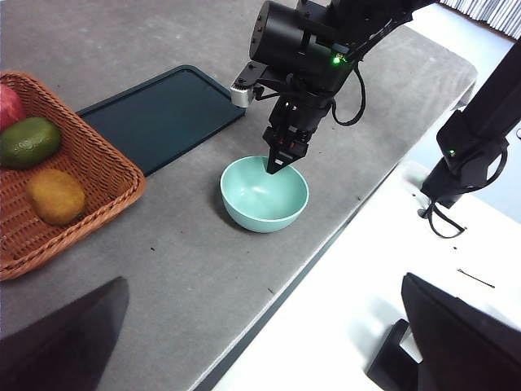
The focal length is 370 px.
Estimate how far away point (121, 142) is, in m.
0.563
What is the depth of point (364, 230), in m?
0.556
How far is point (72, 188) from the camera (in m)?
0.437
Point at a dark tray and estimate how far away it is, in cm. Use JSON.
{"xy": [155, 121], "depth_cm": 60.3}
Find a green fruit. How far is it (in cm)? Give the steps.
Position in the image: (33, 138)
Endpoints: (30, 117), (30, 167)
Size in the image = 167 - 117 = 50 px
Real size ≈ 6.3 cm
Depth = focal length · real size / size in the image = 370 · 6.3 / 50 = 46.6 cm
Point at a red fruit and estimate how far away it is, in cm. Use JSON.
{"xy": [11, 109], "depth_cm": 47.4}
